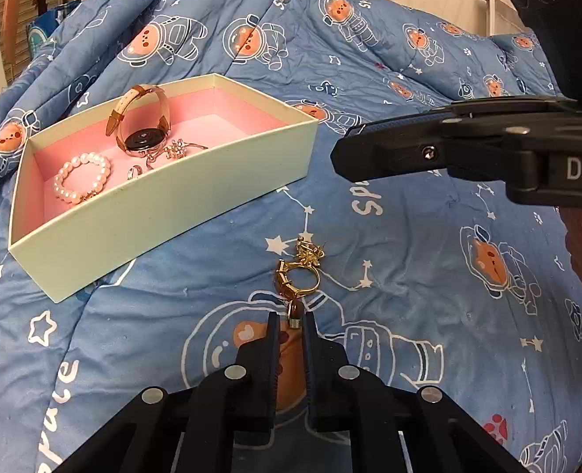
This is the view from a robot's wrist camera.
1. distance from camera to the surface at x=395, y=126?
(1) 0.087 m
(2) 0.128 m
(1) 0.087 m
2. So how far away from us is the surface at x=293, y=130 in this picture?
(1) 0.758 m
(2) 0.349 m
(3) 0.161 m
(3) 0.161 m
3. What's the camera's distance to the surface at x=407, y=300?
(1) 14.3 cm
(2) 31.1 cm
(1) 14.3 cm
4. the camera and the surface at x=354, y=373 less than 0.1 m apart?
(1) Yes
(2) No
(1) Yes
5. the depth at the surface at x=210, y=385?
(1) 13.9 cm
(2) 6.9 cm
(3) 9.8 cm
(2) 6.9 cm
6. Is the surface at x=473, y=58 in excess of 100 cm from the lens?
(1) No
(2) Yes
(1) No
